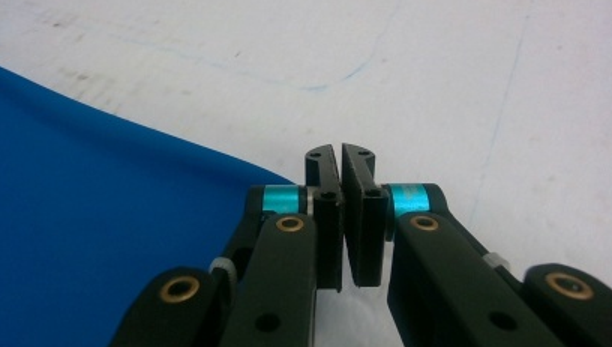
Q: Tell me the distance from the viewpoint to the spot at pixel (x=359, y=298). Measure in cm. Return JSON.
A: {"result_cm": 12.1}
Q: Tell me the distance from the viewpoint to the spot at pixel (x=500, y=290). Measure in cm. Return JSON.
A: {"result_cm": 5.2}
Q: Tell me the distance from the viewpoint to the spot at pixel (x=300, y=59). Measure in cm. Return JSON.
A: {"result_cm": 18.9}
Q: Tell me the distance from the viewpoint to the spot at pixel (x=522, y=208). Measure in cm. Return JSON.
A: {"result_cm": 13.0}
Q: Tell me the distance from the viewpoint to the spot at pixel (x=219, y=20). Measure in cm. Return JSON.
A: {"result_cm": 21.9}
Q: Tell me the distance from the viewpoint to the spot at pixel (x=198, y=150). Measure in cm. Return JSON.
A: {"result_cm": 15.6}
